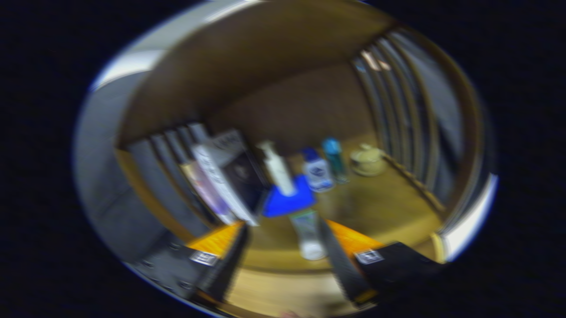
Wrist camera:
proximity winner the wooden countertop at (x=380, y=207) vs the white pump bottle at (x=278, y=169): wooden countertop
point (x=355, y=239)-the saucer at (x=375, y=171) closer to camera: point (x=355, y=239)
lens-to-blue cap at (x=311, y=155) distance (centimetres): 35
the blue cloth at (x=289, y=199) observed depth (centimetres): 37
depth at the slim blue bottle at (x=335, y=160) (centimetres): 35
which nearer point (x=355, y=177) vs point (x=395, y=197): point (x=395, y=197)
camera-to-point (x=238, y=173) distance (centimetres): 35
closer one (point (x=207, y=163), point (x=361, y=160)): point (x=207, y=163)
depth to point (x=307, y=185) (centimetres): 41
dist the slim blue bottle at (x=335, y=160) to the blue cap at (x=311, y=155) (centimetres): 7
